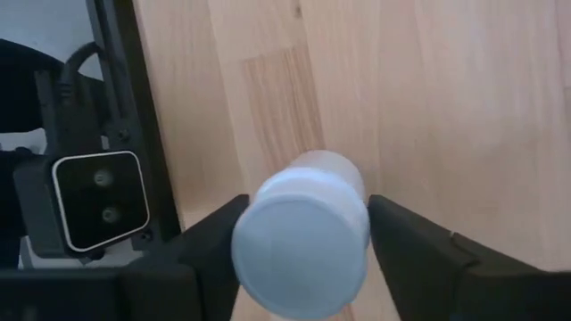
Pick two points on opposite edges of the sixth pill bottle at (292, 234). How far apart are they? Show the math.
Actual size: about 3.7 cm
Edge pixels: (232, 234), (368, 234)
Size in pixels = 368 - 232 = 136 px
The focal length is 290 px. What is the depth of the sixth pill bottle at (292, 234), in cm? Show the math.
Distance from the camera = focal length * actual size / size in pixels = 290 * 3.7 / 136 = 7.9 cm
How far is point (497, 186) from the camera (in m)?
0.12
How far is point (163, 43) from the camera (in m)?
0.17
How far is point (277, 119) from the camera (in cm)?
14.9
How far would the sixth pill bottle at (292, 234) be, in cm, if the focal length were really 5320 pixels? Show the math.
Distance from the camera = focal length * actual size / size in pixels = 5320 * 3.7 / 136 = 144.7 cm
